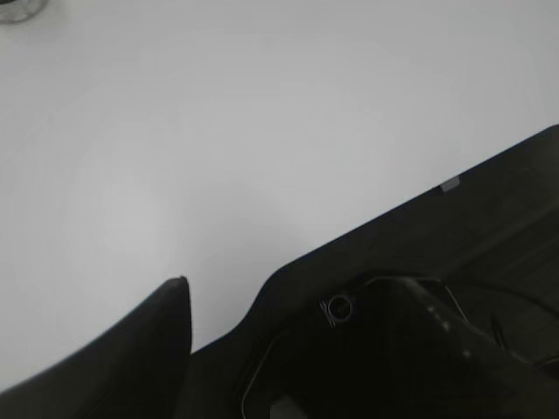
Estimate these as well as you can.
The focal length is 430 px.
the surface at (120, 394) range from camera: 73 mm
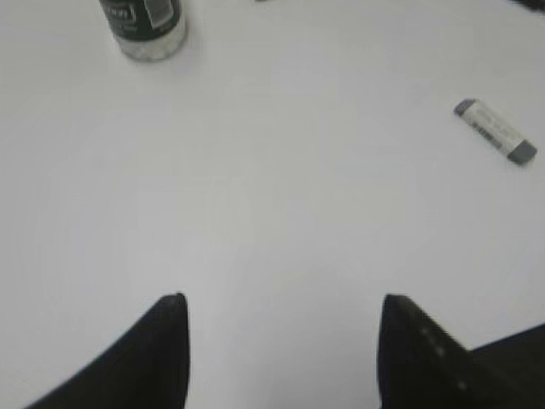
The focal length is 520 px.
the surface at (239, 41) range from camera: 429 mm
